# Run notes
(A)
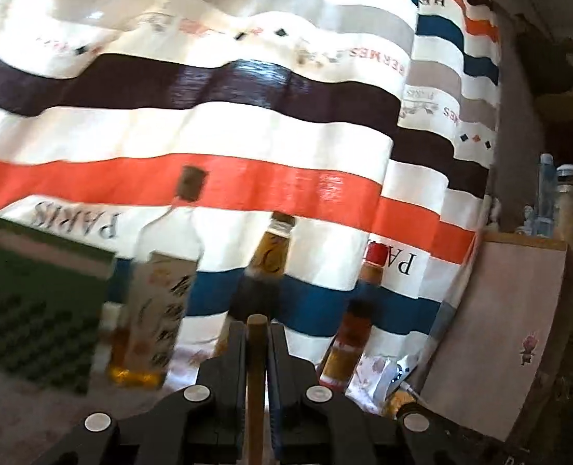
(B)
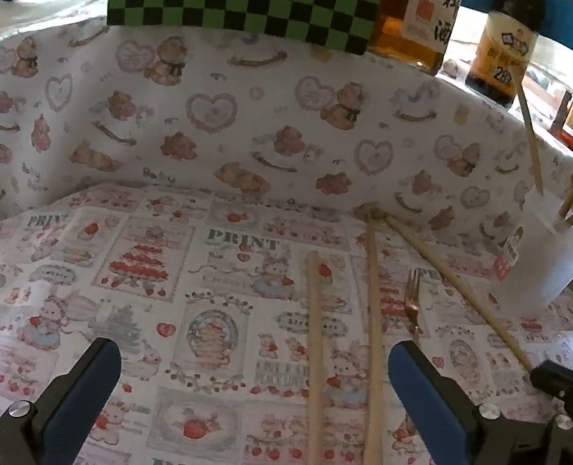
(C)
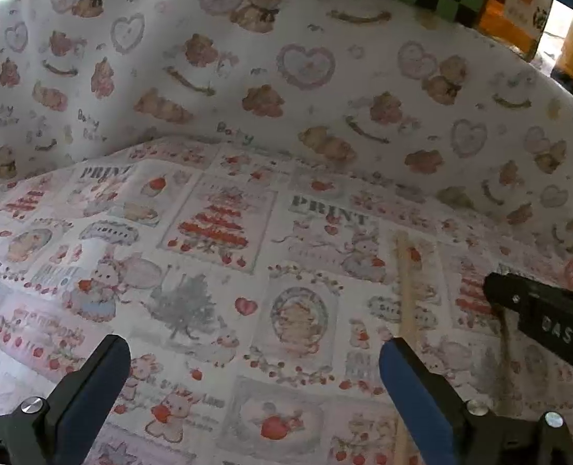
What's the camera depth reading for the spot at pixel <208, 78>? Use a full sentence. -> The photo places the spot at pixel <208, 78> at a depth of 20.0 centimeters.
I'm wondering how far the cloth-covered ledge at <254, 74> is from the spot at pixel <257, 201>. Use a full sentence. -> The distance from the spot at pixel <257, 201> to the cloth-covered ledge at <254, 74> is 8.8 centimeters.
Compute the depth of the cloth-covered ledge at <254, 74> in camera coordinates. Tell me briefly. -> The cloth-covered ledge at <254, 74> sits 19.6 centimeters from the camera.
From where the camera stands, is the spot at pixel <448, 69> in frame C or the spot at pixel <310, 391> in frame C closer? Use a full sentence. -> Comparing the spot at pixel <448, 69> in frame C with the spot at pixel <310, 391> in frame C, the nearer to the camera is the spot at pixel <310, 391> in frame C.
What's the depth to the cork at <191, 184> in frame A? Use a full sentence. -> The photo places the cork at <191, 184> in frame A at a depth of 32.2 centimeters.
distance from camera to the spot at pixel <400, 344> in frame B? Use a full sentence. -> Along the camera's viewing axis, the spot at pixel <400, 344> in frame B is 9.9 centimeters out.
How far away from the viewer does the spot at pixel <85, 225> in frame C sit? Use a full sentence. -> The estimated depth of the spot at pixel <85, 225> in frame C from the camera is 17.1 centimeters.
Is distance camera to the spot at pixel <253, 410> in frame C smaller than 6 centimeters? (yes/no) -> no
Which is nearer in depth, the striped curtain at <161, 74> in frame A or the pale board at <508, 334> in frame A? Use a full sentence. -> Comparing the striped curtain at <161, 74> in frame A with the pale board at <508, 334> in frame A, the nearer to the camera is the striped curtain.
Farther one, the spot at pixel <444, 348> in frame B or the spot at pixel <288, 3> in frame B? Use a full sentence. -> Depth comparison of the spot at pixel <444, 348> in frame B and the spot at pixel <288, 3> in frame B: the farther is the spot at pixel <444, 348> in frame B.
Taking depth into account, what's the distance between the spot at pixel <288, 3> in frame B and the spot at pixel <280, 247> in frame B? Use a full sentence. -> The Euclidean distance from the spot at pixel <288, 3> in frame B to the spot at pixel <280, 247> in frame B measures 17.2 centimeters.
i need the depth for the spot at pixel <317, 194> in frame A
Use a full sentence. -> The scene depth at the spot at pixel <317, 194> in frame A is 39.9 centimeters.
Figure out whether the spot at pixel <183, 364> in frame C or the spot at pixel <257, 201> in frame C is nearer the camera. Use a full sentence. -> Of the spot at pixel <257, 201> in frame C and the spot at pixel <183, 364> in frame C, the one in front from the camera's view is the spot at pixel <183, 364> in frame C.
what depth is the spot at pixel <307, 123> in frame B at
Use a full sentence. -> The z-distance from the camera to the spot at pixel <307, 123> in frame B is 23.0 centimeters.
